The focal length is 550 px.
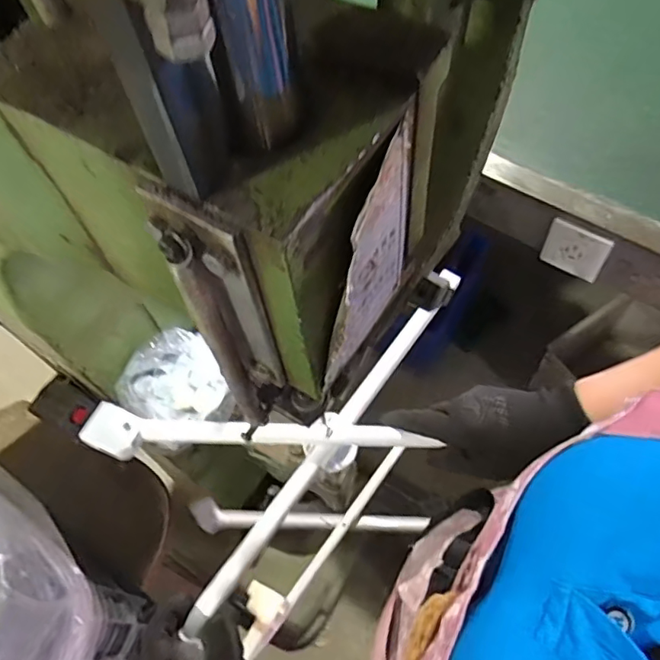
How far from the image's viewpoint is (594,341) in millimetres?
1382

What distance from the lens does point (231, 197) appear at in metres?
0.171

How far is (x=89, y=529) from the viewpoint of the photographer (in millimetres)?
813

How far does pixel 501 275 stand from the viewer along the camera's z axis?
178.3 centimetres

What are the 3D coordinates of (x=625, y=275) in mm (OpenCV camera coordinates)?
(429, -79, 797)

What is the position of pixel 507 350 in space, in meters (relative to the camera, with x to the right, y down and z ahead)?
(0.643, 0.073, 1.980)

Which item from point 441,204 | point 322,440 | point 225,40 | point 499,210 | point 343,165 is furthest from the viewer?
point 499,210

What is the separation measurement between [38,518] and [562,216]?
0.774 m

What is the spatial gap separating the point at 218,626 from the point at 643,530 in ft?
0.990

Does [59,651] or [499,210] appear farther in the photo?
[499,210]

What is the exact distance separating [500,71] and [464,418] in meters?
0.267

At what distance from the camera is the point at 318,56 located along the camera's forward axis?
201 millimetres

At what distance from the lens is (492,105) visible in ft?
0.859

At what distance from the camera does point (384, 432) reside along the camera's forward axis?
47.1 cm

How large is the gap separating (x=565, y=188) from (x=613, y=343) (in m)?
1.214

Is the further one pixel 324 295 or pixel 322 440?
pixel 322 440

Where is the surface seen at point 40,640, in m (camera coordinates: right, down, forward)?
(-0.235, 0.252, 0.446)

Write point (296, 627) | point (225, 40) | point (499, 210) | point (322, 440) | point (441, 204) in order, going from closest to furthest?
1. point (225, 40)
2. point (441, 204)
3. point (322, 440)
4. point (499, 210)
5. point (296, 627)

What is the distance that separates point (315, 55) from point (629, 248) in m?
0.694

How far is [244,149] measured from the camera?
0.581ft

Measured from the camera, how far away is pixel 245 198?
0.170 metres

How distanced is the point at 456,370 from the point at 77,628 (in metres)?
1.403
